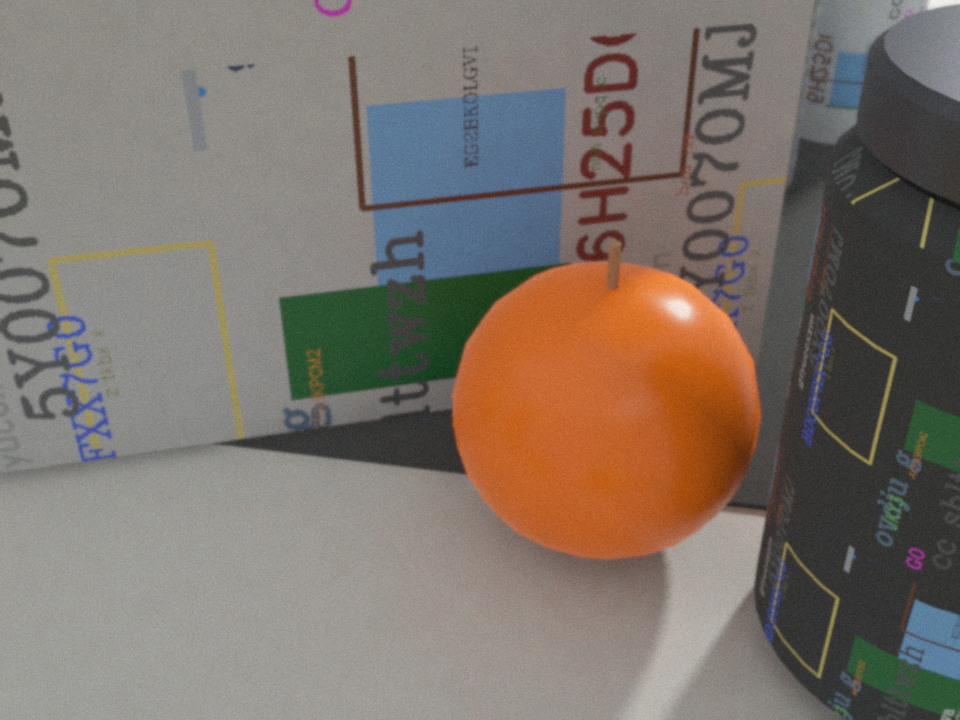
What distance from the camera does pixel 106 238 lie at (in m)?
0.254

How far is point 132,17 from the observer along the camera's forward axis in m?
0.229

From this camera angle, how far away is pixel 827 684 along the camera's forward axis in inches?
8.30

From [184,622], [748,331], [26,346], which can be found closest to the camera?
[184,622]

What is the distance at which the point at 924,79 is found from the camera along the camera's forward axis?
162mm

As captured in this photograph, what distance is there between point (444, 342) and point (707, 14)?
10.2 cm

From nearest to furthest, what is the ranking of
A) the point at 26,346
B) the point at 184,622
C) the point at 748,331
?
the point at 184,622 → the point at 26,346 → the point at 748,331

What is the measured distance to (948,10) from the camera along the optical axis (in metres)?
0.189

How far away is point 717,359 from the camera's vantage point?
0.227 meters

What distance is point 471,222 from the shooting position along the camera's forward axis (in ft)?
0.896

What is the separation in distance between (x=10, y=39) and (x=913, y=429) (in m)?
0.186

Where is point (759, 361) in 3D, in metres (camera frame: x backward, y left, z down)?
(-0.322, -0.080, 0.000)

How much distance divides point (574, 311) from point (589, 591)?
0.213 ft

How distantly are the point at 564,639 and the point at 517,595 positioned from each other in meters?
0.016

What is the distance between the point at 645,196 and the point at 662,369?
74 millimetres

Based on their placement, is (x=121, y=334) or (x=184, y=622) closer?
(x=184, y=622)

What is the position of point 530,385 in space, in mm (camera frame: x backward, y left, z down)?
(-223, -10, 5)

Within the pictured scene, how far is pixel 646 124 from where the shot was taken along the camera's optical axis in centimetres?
27.0

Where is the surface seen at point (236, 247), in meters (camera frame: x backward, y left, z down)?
(-0.262, 0.057, -0.026)

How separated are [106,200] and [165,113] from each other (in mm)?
24

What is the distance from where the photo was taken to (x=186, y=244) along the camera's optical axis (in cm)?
25.9

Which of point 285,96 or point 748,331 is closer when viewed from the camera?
point 285,96
